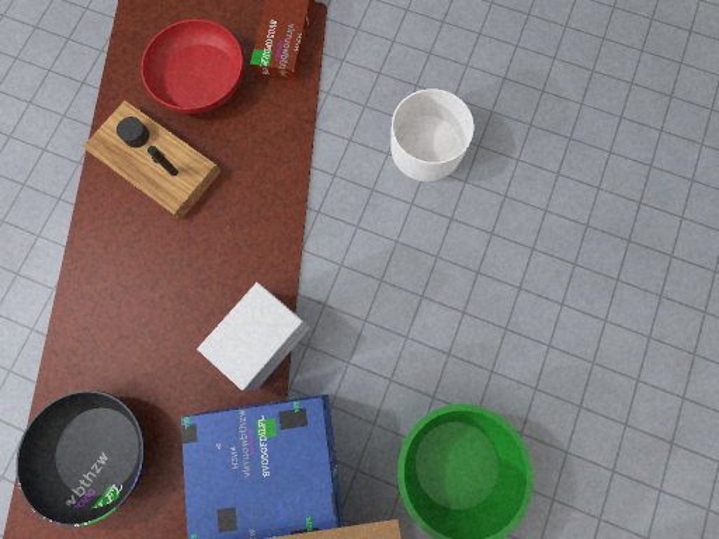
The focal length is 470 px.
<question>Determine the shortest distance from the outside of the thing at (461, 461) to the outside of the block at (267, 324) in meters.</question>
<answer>About 0.110 m.</answer>
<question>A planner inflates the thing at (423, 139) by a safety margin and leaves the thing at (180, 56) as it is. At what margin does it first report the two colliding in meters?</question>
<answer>About 0.144 m.</answer>
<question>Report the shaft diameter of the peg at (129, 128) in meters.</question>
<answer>About 0.023 m.</answer>
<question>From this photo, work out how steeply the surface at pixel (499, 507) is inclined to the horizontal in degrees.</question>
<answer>About 69°.</answer>
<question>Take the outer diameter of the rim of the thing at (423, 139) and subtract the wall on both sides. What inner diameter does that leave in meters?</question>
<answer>About 0.065 m.</answer>
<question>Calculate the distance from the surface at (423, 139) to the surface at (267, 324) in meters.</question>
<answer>About 0.219 m.</answer>
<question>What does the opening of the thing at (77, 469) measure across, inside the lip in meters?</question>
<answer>About 0.092 m.</answer>
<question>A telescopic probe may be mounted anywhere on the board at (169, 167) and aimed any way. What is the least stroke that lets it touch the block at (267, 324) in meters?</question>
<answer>About 0.105 m.</answer>
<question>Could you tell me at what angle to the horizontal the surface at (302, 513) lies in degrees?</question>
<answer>About 0°.</answer>
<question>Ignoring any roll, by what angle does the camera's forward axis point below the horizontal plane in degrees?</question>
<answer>About 78°.</answer>
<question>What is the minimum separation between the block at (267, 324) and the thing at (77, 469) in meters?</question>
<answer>About 0.071 m.</answer>
